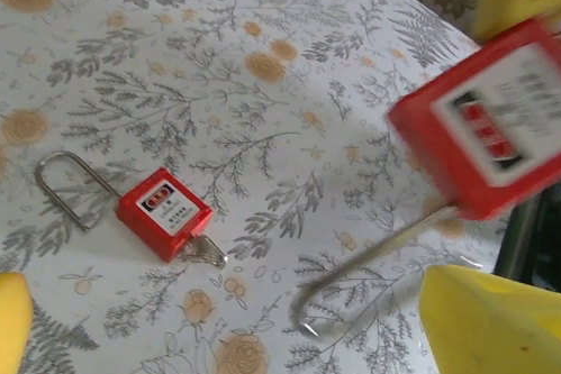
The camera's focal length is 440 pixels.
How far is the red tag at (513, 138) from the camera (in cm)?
11.1
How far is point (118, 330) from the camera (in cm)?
23.2
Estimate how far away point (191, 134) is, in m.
0.334
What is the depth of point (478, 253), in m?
0.353
